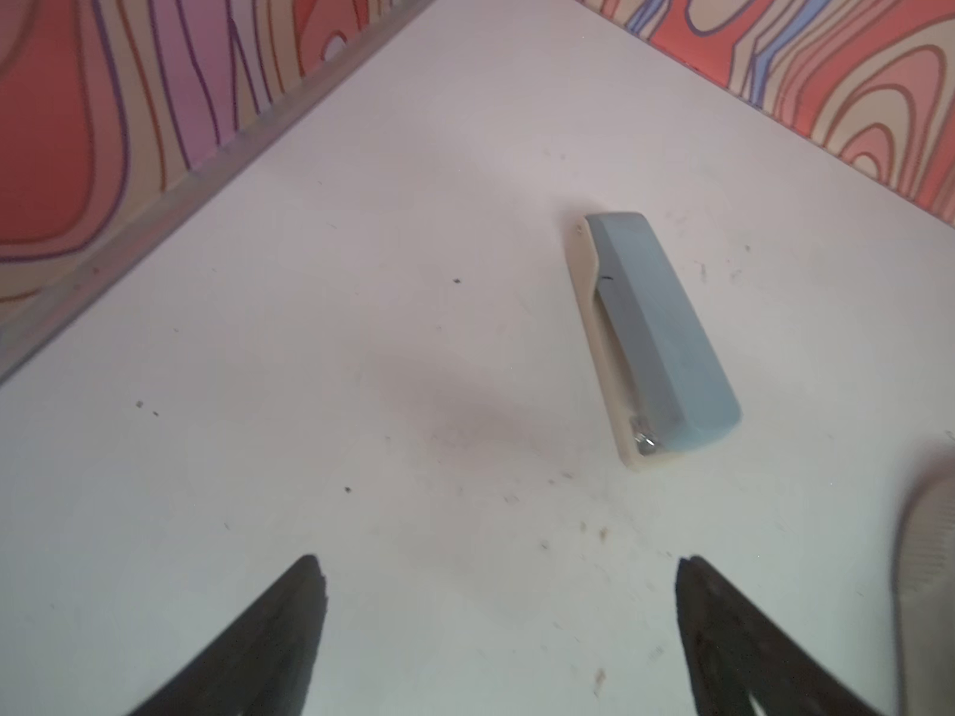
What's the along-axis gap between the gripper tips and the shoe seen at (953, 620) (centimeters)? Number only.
6.7

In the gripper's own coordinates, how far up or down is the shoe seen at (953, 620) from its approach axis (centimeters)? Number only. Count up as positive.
-12.8

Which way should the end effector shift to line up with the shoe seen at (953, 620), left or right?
right

